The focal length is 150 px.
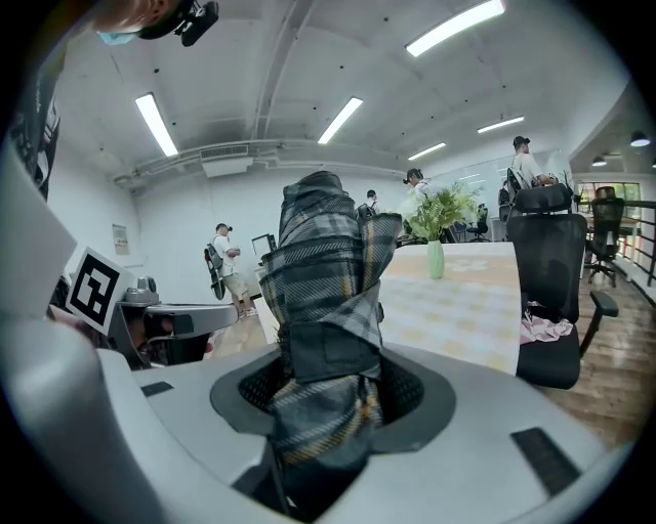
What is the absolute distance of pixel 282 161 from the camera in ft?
10.200

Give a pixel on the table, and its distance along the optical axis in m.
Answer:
(462, 306), 0.296 m

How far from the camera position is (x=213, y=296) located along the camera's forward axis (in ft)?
9.764

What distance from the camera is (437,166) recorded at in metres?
4.533

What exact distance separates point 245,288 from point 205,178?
2763 millimetres

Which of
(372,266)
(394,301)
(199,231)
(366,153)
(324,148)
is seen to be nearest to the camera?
(372,266)

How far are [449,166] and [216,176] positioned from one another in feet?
23.512

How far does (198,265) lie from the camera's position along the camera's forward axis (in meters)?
2.798

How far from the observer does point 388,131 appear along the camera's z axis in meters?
3.762

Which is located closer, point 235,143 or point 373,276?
point 373,276

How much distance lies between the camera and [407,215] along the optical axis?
17.44 inches

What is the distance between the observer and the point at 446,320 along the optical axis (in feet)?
0.900

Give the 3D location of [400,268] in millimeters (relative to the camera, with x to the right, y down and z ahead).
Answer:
(327, 15, 692)

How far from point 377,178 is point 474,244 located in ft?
18.324

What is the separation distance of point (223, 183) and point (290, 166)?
5.366 ft

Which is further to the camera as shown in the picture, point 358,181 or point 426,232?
point 358,181

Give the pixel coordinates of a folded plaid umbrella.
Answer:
(326, 306)

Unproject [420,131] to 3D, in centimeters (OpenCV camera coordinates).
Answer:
(296.9, -442.9, 373.4)

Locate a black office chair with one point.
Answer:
(549, 298)

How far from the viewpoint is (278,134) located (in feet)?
9.836
